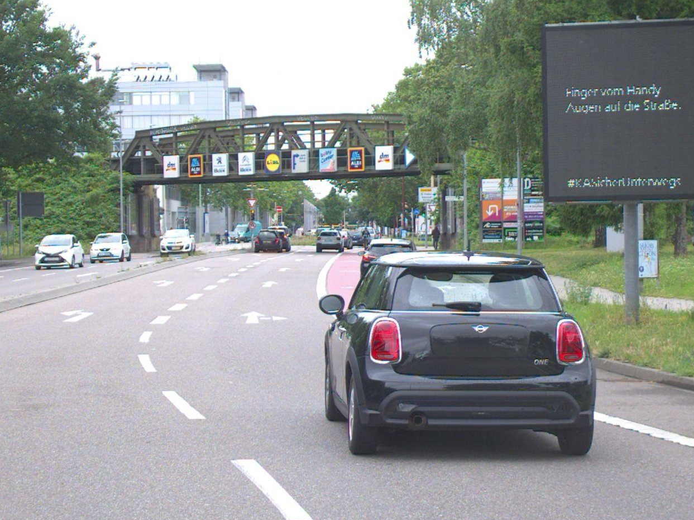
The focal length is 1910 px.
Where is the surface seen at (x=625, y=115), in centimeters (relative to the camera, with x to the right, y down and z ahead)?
(420, -217, 2897)

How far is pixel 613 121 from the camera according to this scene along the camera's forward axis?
95.2ft

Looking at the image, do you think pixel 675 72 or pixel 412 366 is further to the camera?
pixel 675 72

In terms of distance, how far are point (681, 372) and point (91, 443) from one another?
344 inches

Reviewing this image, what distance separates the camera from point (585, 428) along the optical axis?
1235 centimetres

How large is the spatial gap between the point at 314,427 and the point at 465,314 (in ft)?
10.9

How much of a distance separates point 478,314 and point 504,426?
756 mm

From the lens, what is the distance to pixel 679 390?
1976 centimetres

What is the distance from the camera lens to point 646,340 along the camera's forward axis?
81.1ft

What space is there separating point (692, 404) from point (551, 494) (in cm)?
696

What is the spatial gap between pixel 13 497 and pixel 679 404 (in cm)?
861

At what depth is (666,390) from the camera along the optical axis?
19766 millimetres

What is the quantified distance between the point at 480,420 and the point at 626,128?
1734 cm

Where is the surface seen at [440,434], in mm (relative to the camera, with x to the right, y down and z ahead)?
(606, 1125, 12437)

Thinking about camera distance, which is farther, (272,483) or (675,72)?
(675,72)

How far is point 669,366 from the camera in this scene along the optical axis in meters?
21.6

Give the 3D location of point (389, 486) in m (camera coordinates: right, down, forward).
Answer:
(0.26, 1.39, 11.82)

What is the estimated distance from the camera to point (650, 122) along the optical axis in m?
28.9

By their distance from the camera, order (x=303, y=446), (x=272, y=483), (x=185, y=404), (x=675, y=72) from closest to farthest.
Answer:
(x=272, y=483) < (x=303, y=446) < (x=185, y=404) < (x=675, y=72)

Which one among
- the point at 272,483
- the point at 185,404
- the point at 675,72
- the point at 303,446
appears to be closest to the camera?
the point at 272,483

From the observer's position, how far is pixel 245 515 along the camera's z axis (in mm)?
10470

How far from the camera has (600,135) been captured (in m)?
29.1

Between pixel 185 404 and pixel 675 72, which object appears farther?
pixel 675 72
